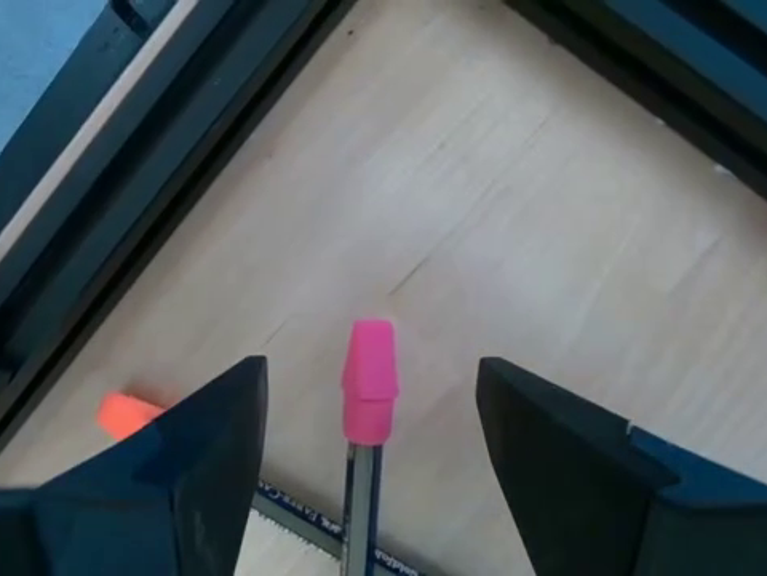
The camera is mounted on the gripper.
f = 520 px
A bar sliding in from the left side of the image would reach which one last, the orange eraser located at (127, 413) or the pink eraser located at (368, 381)?
Options: the pink eraser | the orange eraser
the pink eraser
Would the claim 'the orange eraser located at (127, 413) sits to the left of the pink eraser located at (368, 381) from the camera's view' be a mistake?
Options: yes | no
no
